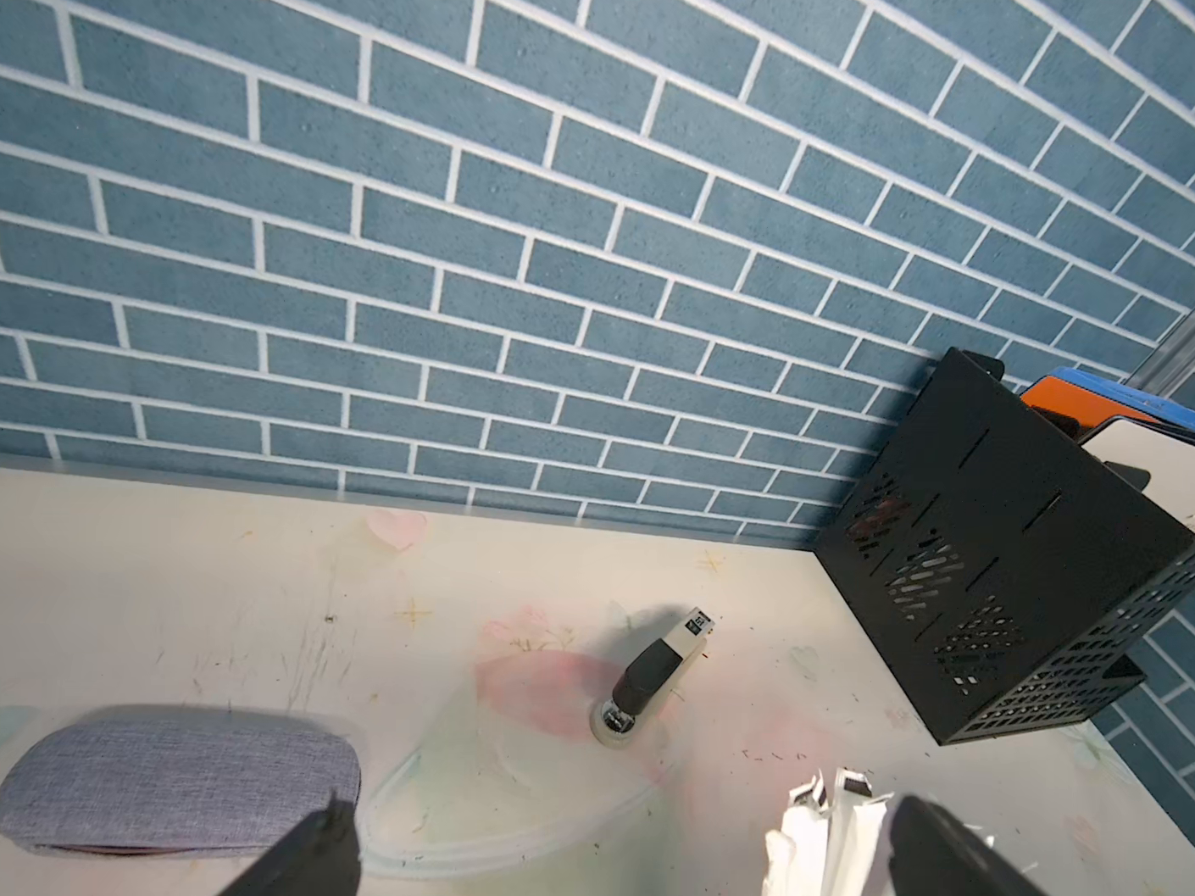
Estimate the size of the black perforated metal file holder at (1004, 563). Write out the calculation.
Real size ~ 27.0 cm
Edges: (912, 704), (1087, 454)
Size in pixels = sqrt((1087 - 912)**2 + (704 - 454)**2) = 305 px
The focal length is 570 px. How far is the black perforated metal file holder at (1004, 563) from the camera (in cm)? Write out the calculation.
Distance = focal length * real size / size in pixels = 570 * 27.0 / 305 = 50.5 cm
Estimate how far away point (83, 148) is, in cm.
35.5
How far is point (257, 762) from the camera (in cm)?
31.9
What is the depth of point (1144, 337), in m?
0.646
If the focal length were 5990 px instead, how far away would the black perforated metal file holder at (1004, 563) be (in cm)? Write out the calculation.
Distance = focal length * real size / size in pixels = 5990 * 27.0 / 305 = 530.3 cm
